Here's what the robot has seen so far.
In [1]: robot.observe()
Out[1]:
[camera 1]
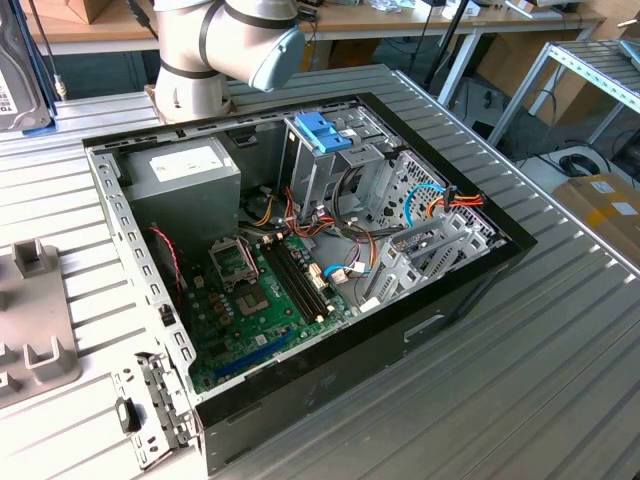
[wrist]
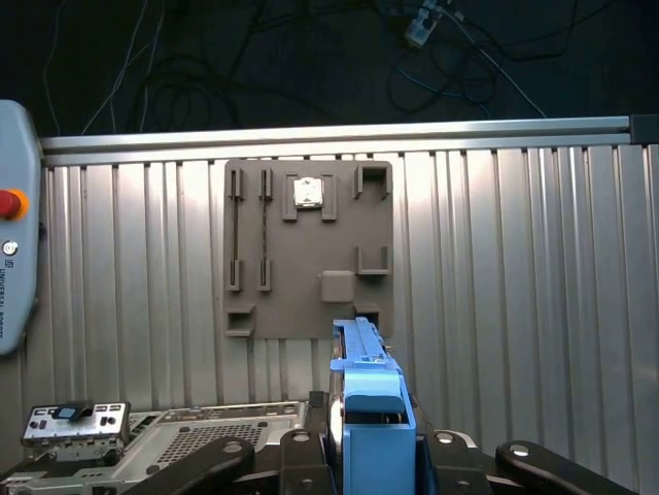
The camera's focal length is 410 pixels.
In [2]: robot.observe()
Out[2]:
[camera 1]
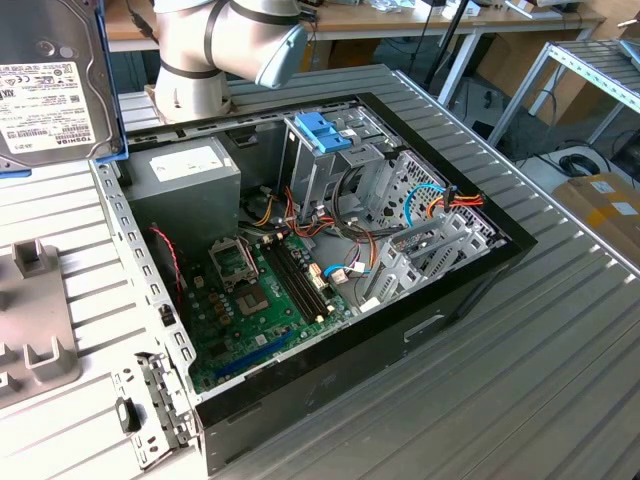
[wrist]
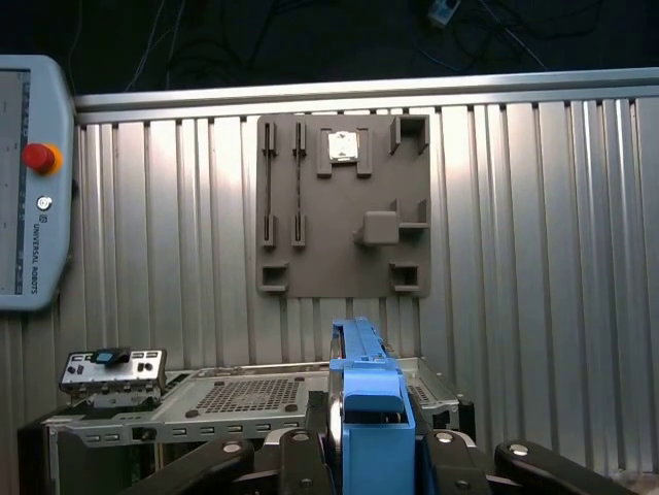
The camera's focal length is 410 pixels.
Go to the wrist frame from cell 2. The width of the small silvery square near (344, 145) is 0.034 m.
